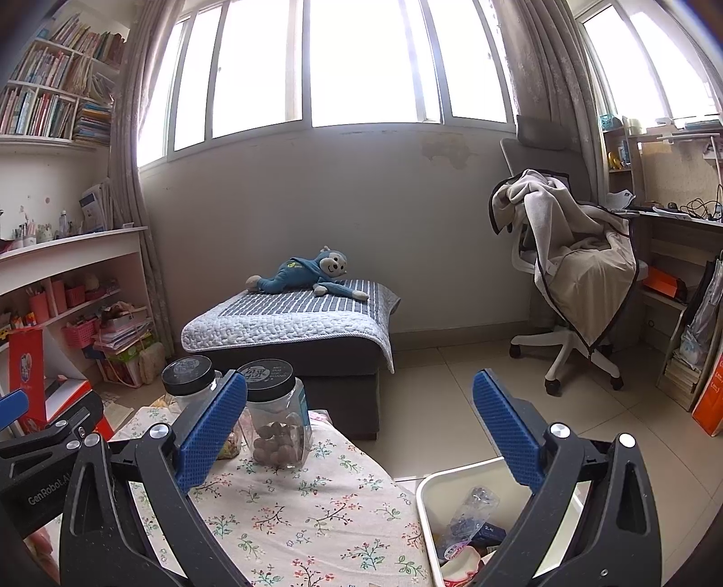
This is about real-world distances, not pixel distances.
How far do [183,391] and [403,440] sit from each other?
2.077 feet

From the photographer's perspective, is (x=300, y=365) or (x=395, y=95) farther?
(x=395, y=95)

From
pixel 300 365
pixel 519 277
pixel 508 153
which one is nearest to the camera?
pixel 300 365

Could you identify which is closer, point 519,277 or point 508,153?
point 508,153

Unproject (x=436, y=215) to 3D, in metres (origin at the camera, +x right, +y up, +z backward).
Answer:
(0.331, 0.355, -1.179)

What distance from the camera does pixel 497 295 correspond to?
1.279 metres

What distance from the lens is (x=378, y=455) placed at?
27.07 inches

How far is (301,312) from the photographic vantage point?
722 millimetres

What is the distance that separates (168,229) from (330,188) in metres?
0.863

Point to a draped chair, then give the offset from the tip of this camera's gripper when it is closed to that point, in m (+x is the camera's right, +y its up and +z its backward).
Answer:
(574, 280), offset (0.635, 0.081, -0.530)

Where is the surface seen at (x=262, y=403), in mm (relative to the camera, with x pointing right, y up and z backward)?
(-133, -146, -338)

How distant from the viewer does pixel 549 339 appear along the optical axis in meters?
1.023

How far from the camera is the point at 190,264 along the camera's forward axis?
1.203 metres

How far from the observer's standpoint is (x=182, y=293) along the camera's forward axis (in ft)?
4.067

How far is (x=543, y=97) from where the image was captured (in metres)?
0.914

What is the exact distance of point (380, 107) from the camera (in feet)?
3.583

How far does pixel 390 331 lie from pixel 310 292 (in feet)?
1.733

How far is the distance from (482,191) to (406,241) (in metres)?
0.440

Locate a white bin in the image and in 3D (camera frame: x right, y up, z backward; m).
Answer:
[428, 492], at (0.098, -0.288, -0.325)

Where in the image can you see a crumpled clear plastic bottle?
(469,510)
